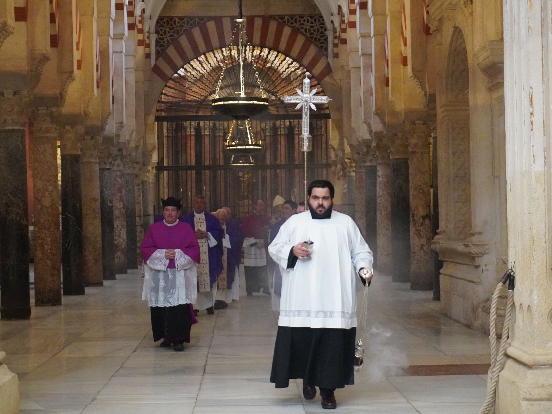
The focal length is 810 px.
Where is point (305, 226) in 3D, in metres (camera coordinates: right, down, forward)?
(0.19, 0.13, 5.16)

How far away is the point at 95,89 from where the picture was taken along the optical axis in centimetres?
1223

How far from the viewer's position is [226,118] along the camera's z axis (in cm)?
2172

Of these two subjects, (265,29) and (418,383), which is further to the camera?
(265,29)

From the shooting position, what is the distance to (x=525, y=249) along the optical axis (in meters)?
4.38

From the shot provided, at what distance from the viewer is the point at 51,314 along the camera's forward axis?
385 inches

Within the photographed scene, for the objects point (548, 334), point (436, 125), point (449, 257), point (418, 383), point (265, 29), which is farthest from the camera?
point (265, 29)

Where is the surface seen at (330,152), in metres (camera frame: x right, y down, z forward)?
(1.52, -1.54, 22.79)

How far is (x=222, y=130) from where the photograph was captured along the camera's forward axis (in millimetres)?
22995

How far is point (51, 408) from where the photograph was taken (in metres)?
4.87

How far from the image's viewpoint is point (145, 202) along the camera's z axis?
64.3 ft

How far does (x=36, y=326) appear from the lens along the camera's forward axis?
28.5 ft

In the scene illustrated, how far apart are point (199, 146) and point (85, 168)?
9.71m

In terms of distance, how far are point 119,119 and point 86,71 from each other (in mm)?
3372

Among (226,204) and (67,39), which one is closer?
(67,39)

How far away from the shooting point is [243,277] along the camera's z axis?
52.7 feet

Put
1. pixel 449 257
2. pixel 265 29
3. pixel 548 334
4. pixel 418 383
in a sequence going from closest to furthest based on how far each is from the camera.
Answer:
pixel 548 334, pixel 418 383, pixel 449 257, pixel 265 29

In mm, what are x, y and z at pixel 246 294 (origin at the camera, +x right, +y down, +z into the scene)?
(-457, 1339, 12471)

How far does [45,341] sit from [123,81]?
8.87 metres

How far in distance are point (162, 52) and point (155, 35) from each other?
22.8 inches

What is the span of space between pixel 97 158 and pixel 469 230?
708 cm

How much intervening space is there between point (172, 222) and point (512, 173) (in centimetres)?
354

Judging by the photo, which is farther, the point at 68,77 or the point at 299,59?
the point at 299,59
